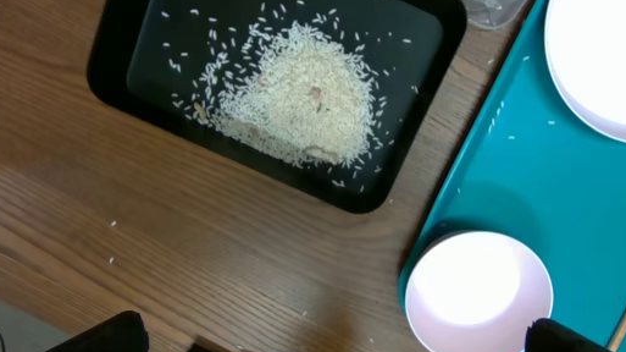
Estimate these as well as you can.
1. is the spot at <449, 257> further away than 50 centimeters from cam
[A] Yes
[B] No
[B] No
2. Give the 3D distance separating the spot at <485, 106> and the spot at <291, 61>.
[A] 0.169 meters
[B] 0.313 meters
[A] 0.169 meters
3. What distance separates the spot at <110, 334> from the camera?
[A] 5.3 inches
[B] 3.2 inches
[B] 3.2 inches
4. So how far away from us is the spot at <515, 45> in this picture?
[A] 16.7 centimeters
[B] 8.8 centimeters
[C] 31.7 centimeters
[C] 31.7 centimeters
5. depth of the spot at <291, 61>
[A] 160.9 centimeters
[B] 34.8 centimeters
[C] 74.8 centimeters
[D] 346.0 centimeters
[B] 34.8 centimeters
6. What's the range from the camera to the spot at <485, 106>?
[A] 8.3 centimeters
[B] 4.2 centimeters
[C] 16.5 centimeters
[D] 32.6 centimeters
[D] 32.6 centimeters
